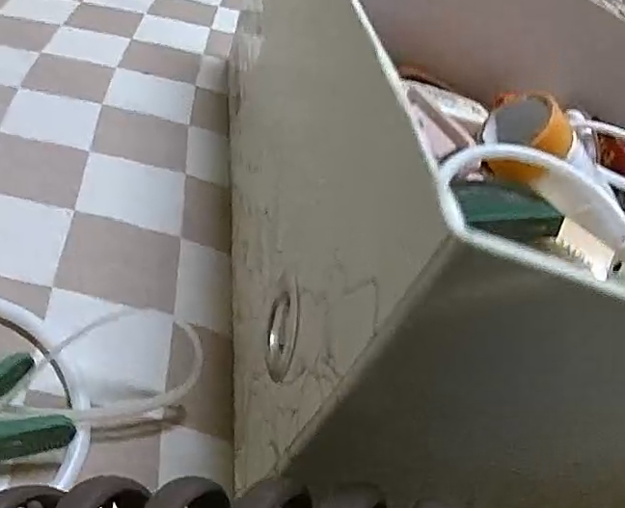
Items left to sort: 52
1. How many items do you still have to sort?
52 items
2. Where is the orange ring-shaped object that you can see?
It is inside the open box, among other assorted items.
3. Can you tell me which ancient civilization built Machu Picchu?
The Inca
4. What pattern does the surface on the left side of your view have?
It has a checkered pattern of white and brownish-beige squares.
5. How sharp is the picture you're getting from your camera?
It is rather soft and slightly blurry, with little fine detail.
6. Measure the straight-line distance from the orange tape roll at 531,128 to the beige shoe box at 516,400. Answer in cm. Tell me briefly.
It's about 16.5 centimetres.
